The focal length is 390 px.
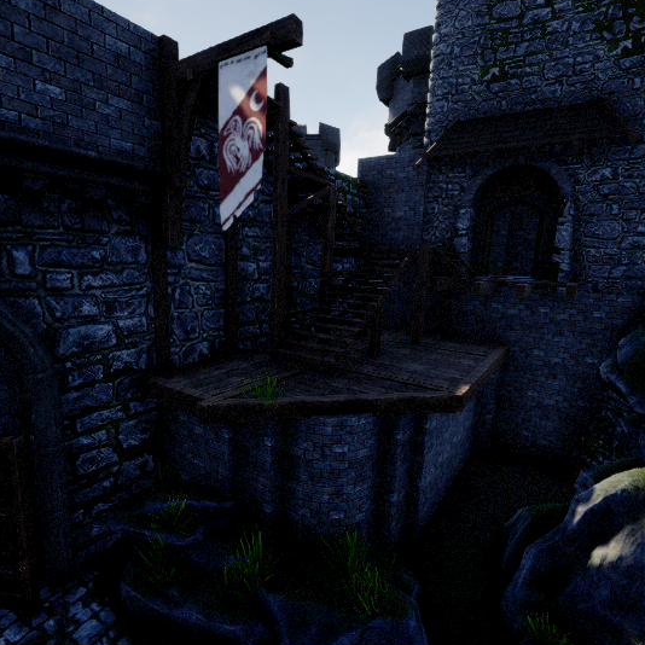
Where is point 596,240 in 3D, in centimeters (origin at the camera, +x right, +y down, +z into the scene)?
(862, -256, 1268)

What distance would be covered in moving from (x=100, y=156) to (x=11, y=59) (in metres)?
1.66

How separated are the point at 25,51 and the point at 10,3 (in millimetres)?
601

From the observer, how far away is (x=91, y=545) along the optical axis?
8097 mm

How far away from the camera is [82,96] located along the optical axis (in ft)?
21.6

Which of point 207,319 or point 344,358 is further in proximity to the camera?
point 344,358

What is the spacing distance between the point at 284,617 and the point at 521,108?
1570 centimetres

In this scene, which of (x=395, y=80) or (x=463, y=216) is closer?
(x=463, y=216)

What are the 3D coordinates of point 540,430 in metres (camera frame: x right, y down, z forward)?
(7.69, 3.86, 13.99)

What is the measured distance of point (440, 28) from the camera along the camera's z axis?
14.5 m

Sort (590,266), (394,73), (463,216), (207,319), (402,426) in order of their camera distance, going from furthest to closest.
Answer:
(394,73)
(463,216)
(590,266)
(207,319)
(402,426)

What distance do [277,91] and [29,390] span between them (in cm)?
801

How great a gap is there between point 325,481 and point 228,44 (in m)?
8.25

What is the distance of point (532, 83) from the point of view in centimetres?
1314

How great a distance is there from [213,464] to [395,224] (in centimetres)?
1176

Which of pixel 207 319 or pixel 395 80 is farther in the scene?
pixel 395 80

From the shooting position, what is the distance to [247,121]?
21.1 ft

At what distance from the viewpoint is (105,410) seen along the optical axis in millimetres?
8034

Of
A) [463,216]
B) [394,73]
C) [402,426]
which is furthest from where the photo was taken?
[394,73]

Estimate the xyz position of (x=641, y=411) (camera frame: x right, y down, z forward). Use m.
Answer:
(6.74, 1.90, 8.45)

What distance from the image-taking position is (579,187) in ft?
41.9

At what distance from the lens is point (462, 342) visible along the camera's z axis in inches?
556

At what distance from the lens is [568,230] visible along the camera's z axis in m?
12.8
